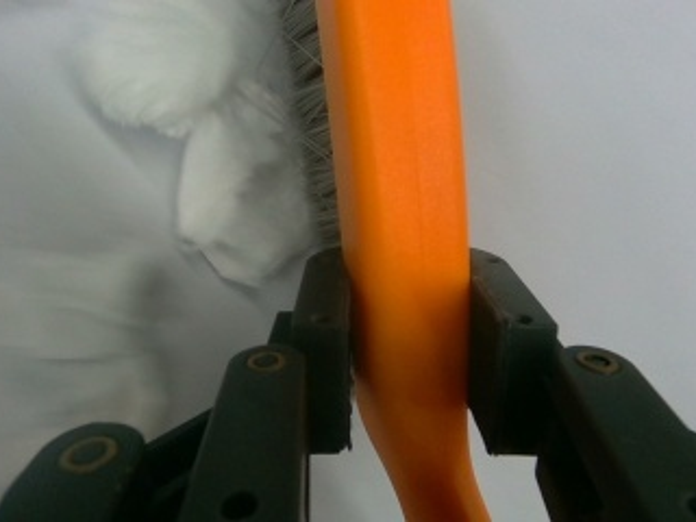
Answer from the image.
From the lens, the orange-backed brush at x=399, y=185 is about 8.4 centimetres away.
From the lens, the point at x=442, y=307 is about 8.8 centimetres away.
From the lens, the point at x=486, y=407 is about 8.2 centimetres away.
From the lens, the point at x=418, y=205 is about 8.5 centimetres away.
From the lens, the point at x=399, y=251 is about 8.6 centimetres away.
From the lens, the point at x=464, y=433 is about 9.4 centimetres away.
